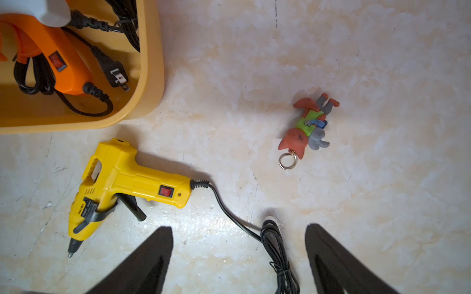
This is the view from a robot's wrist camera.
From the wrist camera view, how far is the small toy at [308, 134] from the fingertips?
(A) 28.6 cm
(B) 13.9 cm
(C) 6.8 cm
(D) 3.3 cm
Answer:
B
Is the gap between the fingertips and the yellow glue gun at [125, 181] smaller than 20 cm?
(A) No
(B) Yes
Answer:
B
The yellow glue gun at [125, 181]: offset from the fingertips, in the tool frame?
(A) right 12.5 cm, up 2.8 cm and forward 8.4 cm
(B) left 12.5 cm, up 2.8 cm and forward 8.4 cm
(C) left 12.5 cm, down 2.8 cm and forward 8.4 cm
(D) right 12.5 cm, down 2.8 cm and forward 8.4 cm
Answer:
C
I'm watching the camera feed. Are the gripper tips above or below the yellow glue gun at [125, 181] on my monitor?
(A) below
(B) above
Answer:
A
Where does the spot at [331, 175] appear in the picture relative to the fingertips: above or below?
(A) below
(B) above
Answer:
B
